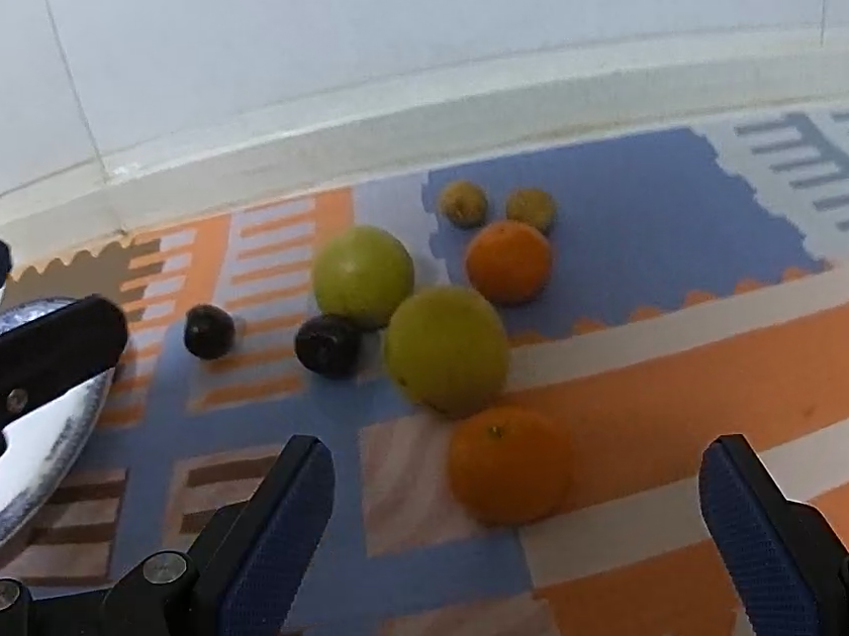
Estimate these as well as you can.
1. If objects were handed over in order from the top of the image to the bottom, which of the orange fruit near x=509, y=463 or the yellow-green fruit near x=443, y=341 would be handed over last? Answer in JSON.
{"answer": "the orange fruit"}
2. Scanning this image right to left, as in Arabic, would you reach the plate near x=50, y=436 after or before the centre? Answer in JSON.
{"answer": "after"}
